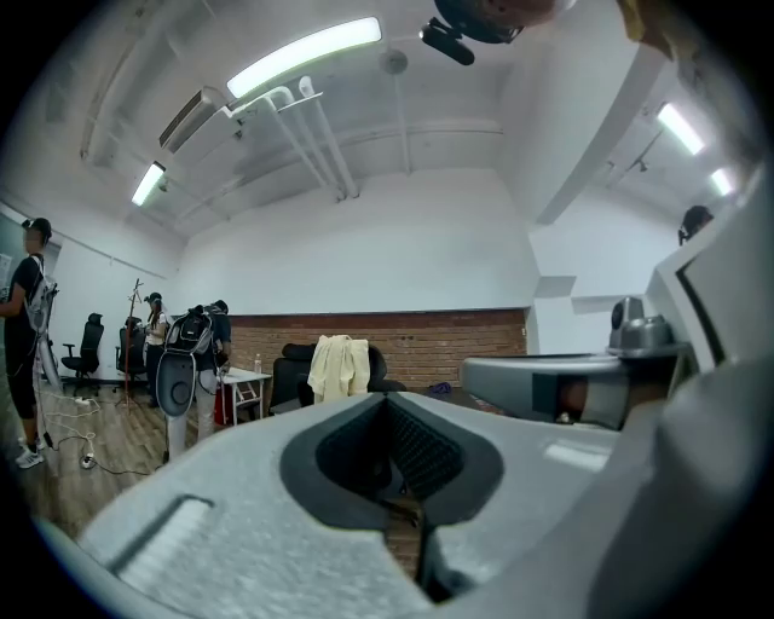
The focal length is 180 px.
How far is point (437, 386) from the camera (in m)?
1.447
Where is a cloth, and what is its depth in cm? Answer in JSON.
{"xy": [340, 372], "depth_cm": 61.4}
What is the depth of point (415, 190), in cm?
185.5
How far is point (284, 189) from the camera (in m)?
2.071
